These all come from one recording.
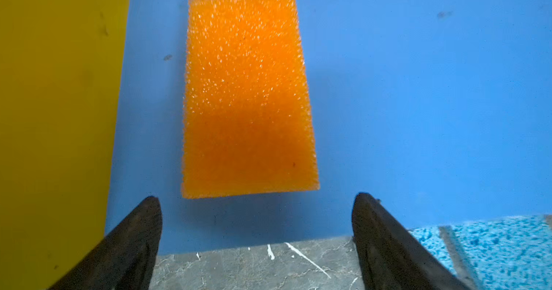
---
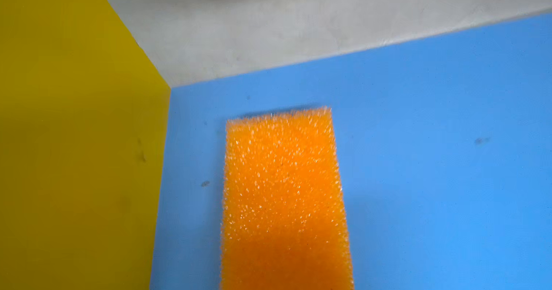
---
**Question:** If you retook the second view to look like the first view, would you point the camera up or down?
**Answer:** down

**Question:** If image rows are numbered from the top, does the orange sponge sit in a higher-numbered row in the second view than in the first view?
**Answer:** yes

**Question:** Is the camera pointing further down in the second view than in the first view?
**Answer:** no

